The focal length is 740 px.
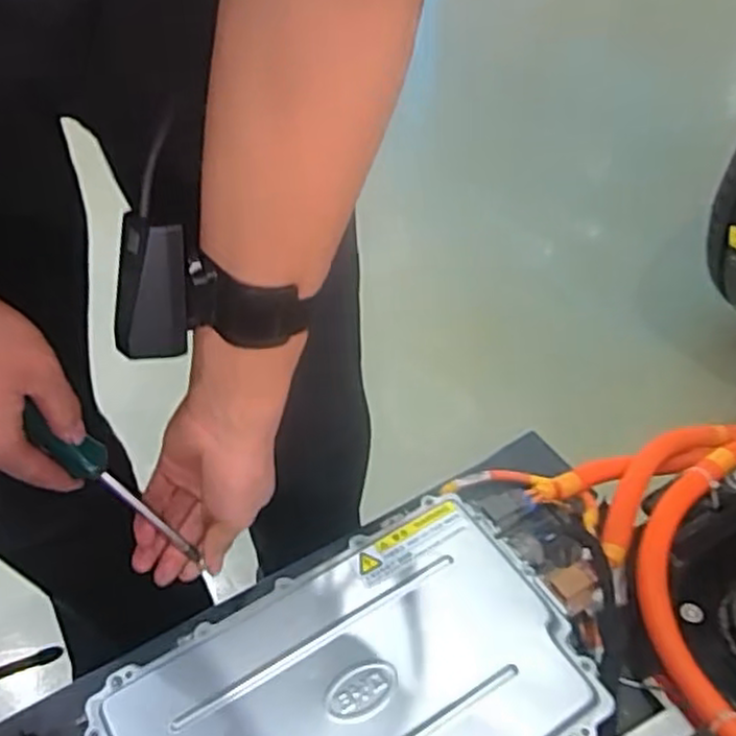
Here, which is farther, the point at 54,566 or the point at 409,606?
the point at 54,566

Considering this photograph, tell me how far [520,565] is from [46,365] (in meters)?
0.38

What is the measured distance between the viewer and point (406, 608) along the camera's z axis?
0.54 meters

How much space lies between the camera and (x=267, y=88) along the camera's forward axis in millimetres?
307

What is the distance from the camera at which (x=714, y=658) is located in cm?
56.5

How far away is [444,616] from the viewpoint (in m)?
0.54

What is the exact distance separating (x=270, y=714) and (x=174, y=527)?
14.6 cm

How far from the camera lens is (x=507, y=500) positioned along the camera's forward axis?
2.077 ft

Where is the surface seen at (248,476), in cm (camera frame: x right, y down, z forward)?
(-7.0, 6.4, 42.5)

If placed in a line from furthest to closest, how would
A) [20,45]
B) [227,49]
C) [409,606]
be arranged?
[409,606] > [20,45] > [227,49]

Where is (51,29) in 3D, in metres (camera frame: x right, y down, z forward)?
(-0.161, -0.171, 0.376)

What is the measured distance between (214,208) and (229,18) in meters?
0.08

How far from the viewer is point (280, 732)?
19.05 inches

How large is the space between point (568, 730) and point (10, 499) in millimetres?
449

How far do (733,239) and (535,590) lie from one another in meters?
0.66

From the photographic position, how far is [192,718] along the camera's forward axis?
48.9 cm

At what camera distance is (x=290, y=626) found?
53.8 cm

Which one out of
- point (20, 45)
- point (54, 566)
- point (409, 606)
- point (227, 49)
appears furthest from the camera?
point (54, 566)

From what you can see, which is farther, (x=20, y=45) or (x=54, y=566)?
(x=54, y=566)

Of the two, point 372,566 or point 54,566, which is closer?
point 372,566

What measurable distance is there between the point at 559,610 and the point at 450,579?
3.22 inches

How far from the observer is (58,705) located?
0.55 meters

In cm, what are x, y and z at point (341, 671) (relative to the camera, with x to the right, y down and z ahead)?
(-1.9, 21.3, 51.0)
